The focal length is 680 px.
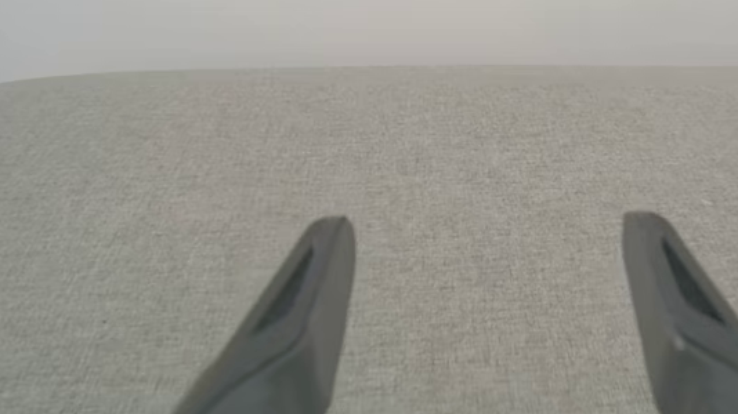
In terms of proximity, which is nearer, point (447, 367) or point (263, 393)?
point (263, 393)

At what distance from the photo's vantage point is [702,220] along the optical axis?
0.902 feet

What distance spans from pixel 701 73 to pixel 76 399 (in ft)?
1.232

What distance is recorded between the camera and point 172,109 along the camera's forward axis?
406 millimetres

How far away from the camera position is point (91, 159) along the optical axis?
0.370 m

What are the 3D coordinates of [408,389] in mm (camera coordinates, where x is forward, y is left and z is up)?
(231, -14, -59)

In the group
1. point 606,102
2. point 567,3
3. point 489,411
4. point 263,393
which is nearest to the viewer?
point 263,393

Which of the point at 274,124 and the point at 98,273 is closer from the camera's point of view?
the point at 98,273

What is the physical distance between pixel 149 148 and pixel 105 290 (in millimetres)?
105

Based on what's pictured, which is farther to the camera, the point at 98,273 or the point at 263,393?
the point at 98,273

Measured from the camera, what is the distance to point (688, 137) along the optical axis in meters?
0.329

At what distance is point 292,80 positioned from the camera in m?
0.428

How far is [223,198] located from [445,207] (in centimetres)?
10.2

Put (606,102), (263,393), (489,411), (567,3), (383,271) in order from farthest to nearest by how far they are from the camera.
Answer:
(567,3) → (606,102) → (383,271) → (489,411) → (263,393)

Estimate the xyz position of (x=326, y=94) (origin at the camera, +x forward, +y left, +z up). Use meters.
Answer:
(0.406, 0.024, 0.067)

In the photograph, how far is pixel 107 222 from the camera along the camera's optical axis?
0.322m

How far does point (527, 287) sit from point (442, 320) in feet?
0.115

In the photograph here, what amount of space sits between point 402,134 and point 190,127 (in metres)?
0.116

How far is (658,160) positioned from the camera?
31.4 centimetres

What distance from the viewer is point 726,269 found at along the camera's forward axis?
25.2cm

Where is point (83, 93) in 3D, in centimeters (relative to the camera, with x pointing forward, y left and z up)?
(44.0, 17.0, 7.1)

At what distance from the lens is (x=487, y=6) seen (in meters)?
0.595

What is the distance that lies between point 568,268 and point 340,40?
417 millimetres
